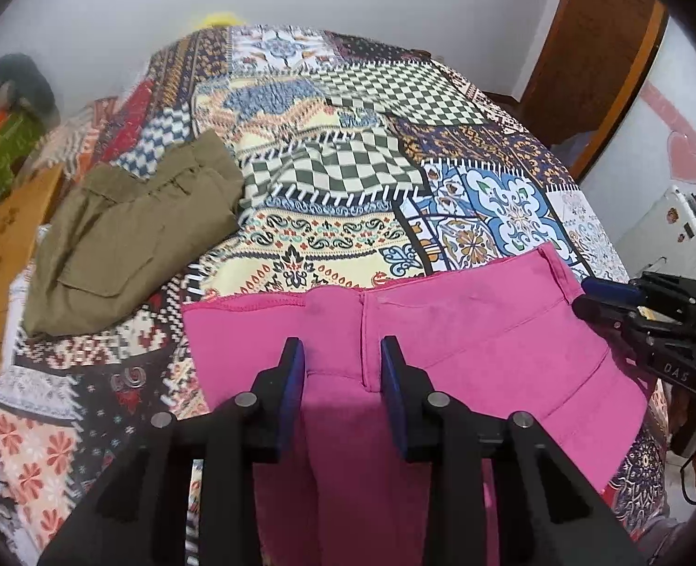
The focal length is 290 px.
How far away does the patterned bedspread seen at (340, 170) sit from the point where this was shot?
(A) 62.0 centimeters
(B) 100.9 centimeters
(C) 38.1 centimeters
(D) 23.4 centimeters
(D)

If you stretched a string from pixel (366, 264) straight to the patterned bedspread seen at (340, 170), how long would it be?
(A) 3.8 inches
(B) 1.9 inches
(A)

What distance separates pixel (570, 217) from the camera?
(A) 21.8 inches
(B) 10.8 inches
(B)

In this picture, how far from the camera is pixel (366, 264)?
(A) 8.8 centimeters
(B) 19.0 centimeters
(B)

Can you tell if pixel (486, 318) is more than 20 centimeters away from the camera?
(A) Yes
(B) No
(B)

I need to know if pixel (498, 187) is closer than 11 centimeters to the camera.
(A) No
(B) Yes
(A)

